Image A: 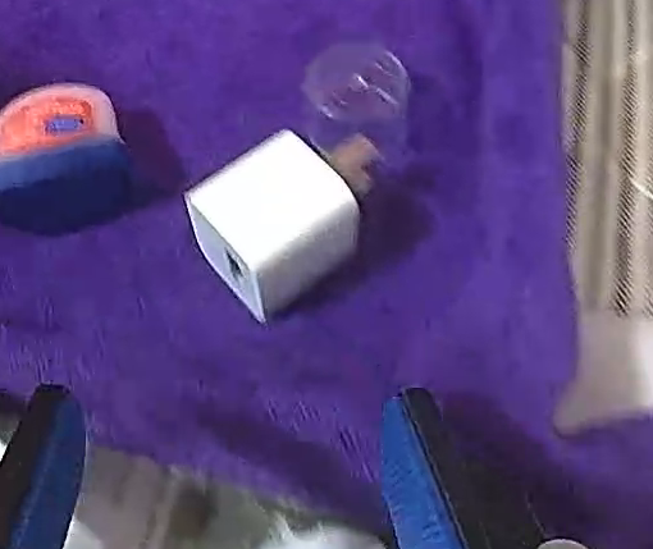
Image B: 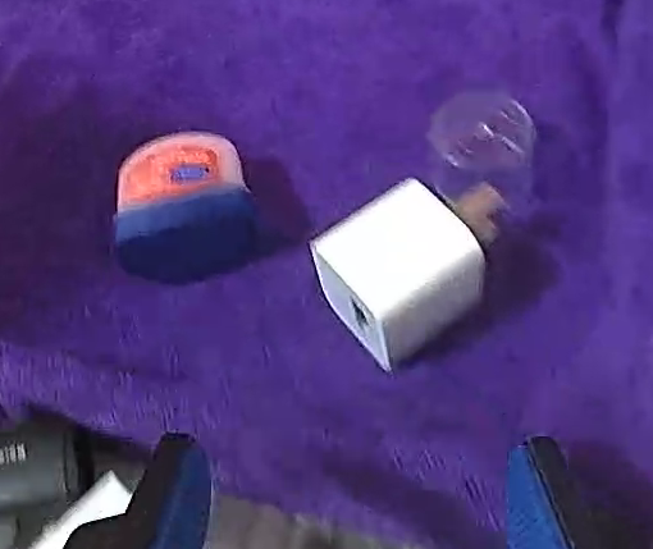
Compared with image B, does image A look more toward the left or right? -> Right
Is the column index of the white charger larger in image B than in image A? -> Yes
